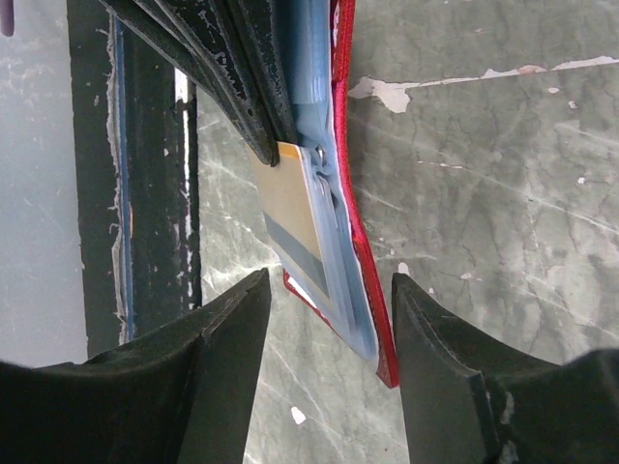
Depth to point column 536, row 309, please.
162 mm.
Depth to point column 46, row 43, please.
337 mm.
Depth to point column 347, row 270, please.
126 mm.
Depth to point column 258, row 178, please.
171 mm.
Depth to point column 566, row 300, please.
156 mm.
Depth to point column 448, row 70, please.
174 mm.
